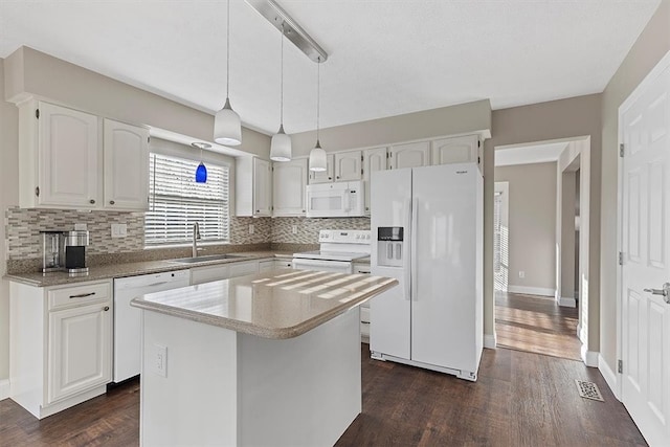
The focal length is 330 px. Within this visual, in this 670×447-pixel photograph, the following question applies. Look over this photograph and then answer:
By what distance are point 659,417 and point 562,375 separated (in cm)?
114

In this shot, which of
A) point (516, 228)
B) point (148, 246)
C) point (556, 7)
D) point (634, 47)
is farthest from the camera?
point (516, 228)

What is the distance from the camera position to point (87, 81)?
8.61ft

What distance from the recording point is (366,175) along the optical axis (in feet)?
13.0

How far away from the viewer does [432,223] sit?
9.61 feet

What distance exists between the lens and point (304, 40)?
217 cm

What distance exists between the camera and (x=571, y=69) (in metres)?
2.65

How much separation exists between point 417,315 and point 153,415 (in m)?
2.13

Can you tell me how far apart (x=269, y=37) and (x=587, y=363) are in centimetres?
384

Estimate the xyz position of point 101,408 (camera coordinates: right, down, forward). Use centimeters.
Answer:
(-163, 129, 232)

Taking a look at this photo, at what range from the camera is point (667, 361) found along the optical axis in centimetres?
169

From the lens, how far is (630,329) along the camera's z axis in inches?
86.3

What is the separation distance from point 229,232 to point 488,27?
360 cm

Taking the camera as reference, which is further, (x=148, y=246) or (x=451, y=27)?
(x=148, y=246)

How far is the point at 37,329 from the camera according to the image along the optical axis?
2.22m

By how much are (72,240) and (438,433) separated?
2935mm

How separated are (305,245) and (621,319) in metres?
3.45

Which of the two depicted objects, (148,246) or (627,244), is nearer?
(627,244)

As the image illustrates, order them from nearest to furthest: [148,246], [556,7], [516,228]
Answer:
[556,7] < [148,246] < [516,228]

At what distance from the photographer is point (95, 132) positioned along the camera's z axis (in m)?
2.66

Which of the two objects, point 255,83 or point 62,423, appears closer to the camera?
point 62,423

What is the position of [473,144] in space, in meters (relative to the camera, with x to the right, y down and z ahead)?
(1.41, -0.80, 3.38)

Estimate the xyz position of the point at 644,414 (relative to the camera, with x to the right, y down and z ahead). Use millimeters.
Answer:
(1852, 1141, 1994)
